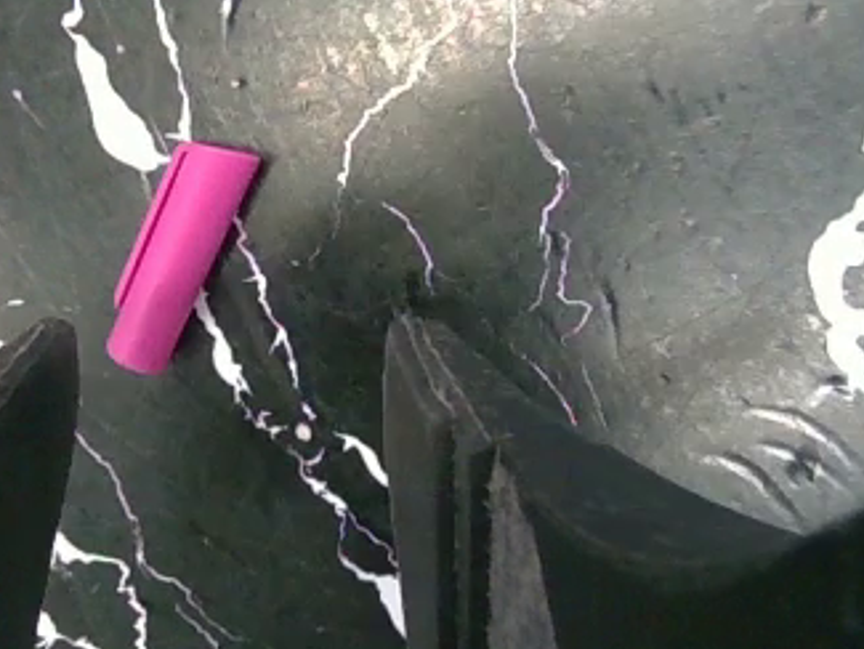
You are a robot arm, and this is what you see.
* **max dimension of the magenta-purple pen cap:** 42 millimeters
